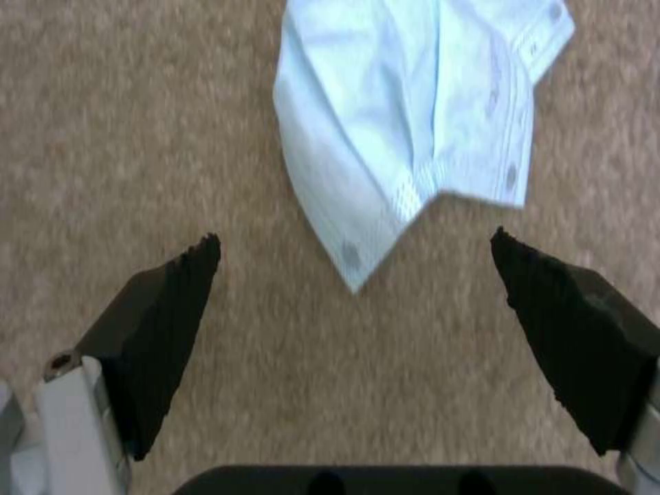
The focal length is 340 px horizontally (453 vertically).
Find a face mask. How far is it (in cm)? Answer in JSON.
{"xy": [412, 130], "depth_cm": 11.6}
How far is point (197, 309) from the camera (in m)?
0.105
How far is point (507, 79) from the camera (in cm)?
12.2
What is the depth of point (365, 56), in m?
0.118
